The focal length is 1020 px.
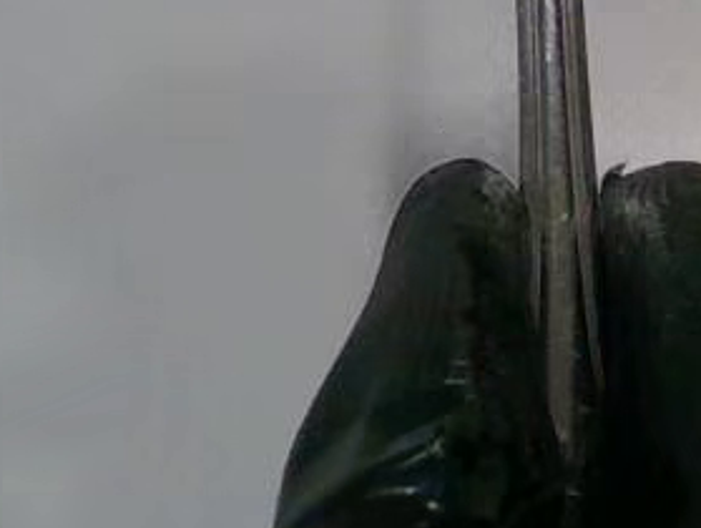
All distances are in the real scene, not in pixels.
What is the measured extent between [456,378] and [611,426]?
0.017m

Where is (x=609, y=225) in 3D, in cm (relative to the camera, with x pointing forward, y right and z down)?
(8.4, 2.2, -0.3)

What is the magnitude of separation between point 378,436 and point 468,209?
0.022 metres

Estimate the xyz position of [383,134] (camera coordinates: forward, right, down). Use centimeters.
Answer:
(16.7, 0.6, -2.1)

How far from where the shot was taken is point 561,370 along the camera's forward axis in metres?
0.081

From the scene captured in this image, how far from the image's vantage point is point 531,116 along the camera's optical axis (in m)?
0.093

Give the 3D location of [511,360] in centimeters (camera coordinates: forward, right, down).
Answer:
(6.9, 1.1, 0.6)

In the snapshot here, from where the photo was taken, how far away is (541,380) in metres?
0.072

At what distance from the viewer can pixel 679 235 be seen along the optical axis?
7.5 centimetres

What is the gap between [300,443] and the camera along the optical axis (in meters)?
0.066

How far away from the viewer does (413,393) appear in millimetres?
64

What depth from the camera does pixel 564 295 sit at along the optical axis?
0.276 ft

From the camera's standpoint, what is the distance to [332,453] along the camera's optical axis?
64mm

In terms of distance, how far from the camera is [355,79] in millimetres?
175

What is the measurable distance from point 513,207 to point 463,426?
0.023 m
